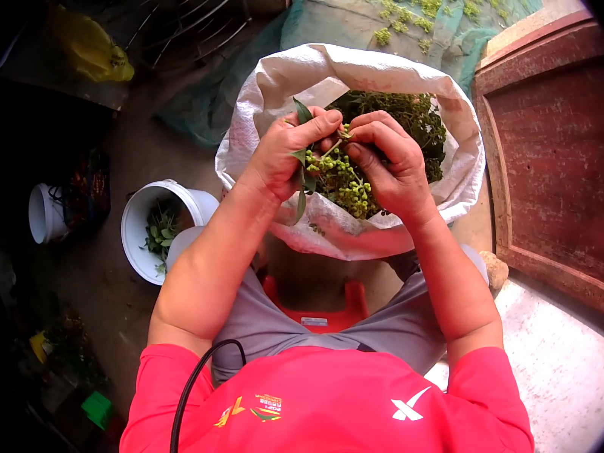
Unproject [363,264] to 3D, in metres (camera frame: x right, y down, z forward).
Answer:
(0.211, 0.133, 0.773)

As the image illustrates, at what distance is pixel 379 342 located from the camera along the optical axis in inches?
14.54

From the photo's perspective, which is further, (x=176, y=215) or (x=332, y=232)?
(x=176, y=215)

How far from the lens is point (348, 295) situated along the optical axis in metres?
0.679

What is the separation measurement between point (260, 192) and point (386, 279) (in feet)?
2.215

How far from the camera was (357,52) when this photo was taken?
0.237 meters

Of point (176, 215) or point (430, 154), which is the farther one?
point (176, 215)

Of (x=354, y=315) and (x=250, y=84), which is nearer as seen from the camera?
(x=250, y=84)

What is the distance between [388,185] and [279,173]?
11.1 cm

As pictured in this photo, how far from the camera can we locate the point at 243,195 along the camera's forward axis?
0.233 m

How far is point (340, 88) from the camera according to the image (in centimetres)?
36.1

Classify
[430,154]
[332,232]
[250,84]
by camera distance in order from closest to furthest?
[250,84] → [332,232] → [430,154]

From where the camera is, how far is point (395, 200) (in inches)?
8.85

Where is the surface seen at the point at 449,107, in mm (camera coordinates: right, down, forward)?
(226, -186, 270)

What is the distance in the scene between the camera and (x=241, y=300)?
13.14 inches

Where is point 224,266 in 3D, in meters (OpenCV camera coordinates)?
(-0.085, 0.044, 0.242)

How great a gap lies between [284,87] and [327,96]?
0.118 meters

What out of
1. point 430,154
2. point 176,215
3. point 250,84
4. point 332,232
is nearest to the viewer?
point 250,84

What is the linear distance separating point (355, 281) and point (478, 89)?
85.3 centimetres

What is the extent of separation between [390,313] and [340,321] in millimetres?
191

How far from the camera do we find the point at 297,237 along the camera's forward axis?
32.6 cm

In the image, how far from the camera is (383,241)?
12.60 inches

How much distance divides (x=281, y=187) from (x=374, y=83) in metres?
0.195
